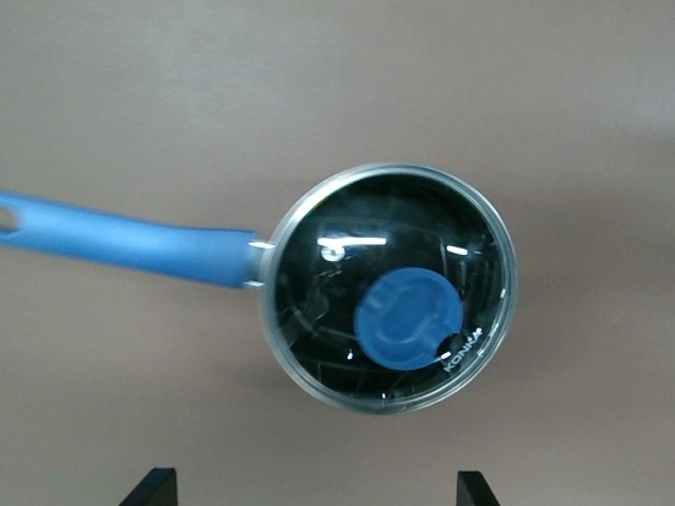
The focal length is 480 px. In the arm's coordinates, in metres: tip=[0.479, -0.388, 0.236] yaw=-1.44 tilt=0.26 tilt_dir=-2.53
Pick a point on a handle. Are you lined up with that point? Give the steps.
Handle: at (212, 256)
Spot straight below the gripper: (302, 319)
Gap right in the picture ~ -0.054 m
Gap up in the picture ~ 0.044 m
Picture right, in the arm's axes = (cos(yaw), sin(yaw)) = (cos(-1.44), sin(-1.44)) = (0.130, -0.991)
Picture up, in the arm's axes = (-sin(yaw), cos(yaw)) = (0.991, 0.130)
Move = gap right * picture right + gap up * picture up = -0.054 * (0.130, -0.991) + 0.044 * (0.991, 0.130) = (0.037, 0.059) m
Goal = tip + move = (0.479, -0.388) + (0.037, 0.059) = (0.516, -0.329) m
Length of the move = sqrt(0.037**2 + 0.059**2) = 0.070 m
Lined up (within 0.02 m)? 0.070 >= 0.02, so no
